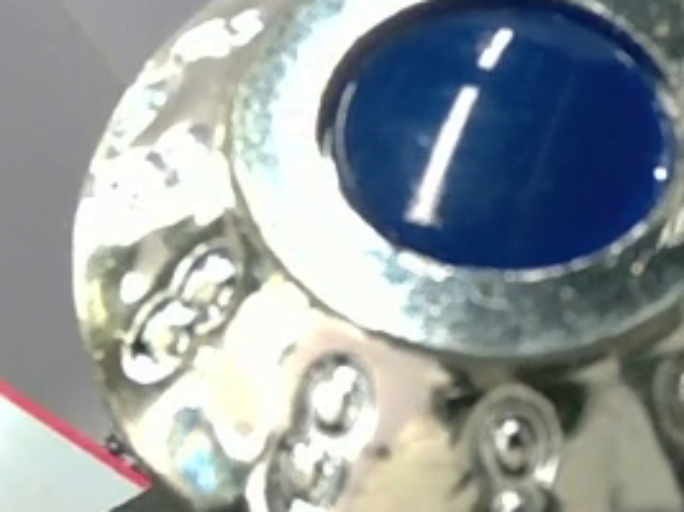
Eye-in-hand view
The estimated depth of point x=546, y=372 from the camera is 3.8cm.
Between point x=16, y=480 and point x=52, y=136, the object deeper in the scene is point x=52, y=136.
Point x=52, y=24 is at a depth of 96.5cm.
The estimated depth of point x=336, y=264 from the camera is 4.0cm.
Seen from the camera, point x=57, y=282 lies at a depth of 94.2cm.
